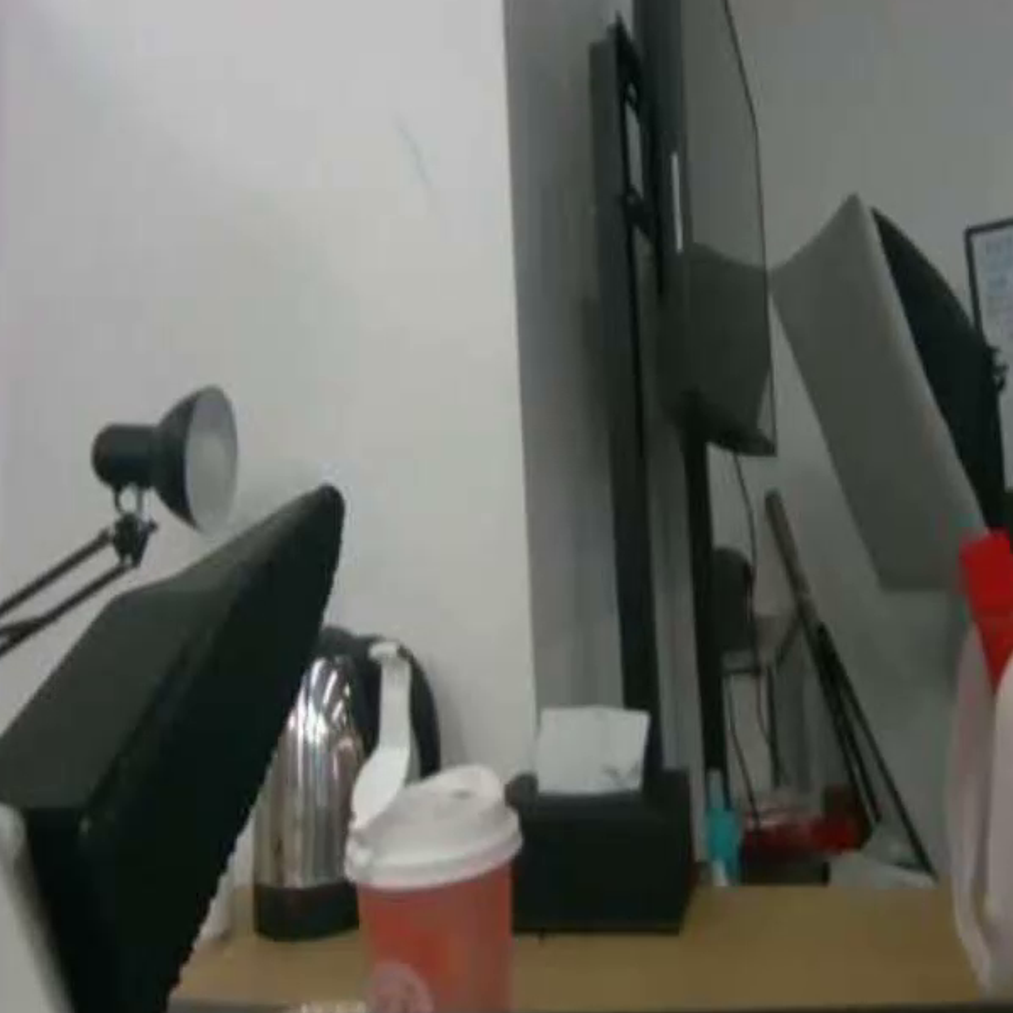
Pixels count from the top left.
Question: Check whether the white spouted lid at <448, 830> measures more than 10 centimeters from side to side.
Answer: no

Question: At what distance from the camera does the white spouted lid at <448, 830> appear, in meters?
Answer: Maybe 0.394 meters.

